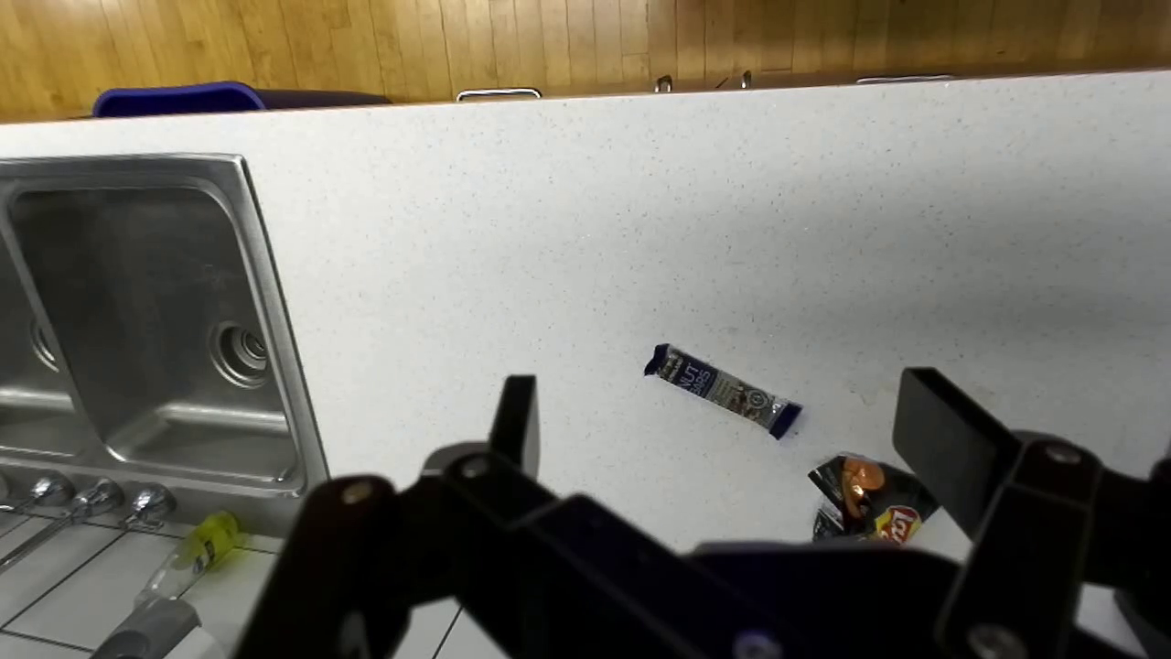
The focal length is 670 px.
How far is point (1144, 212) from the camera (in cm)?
55.9
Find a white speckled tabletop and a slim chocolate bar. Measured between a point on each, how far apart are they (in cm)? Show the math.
White speckled tabletop: at (439, 274), depth ~ 75.5 cm
Slim chocolate bar: at (724, 392), depth ~ 72.0 cm
Offset in the image plane ~ 33.9 cm
Depth offset = 75.5 - 72.0 = 3.5 cm
Distance = sqrt(offset in the image plane**2 + depth offset**2) = sqrt(33.9**2 + 3.5**2) = 34.1 cm
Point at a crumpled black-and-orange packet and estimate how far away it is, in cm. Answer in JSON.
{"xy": [884, 500], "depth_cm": 72.3}
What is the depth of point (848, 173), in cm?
60.4
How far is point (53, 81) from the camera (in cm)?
214.9
